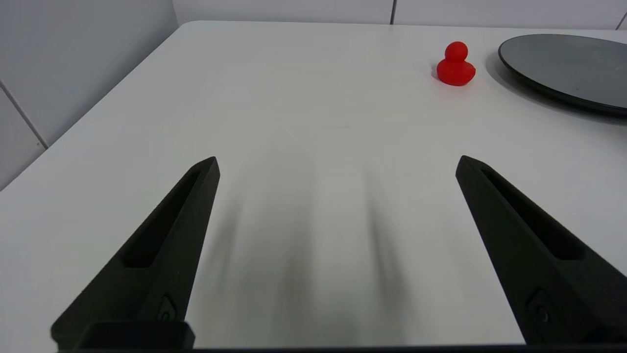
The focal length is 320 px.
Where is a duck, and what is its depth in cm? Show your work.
Pixel: (456, 64)
Endpoints: (444, 57), (474, 73)
Size in the image = sqrt((474 - 444)^2 + (73 - 57)^2) = 34 px
Real size ≈ 4.1 cm
Distance = focal length * real size / size in the image = 320 * 4.1 / 34 = 38.6 cm
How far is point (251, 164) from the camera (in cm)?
27.7
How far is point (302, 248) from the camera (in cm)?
21.4
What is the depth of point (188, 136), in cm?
30.7
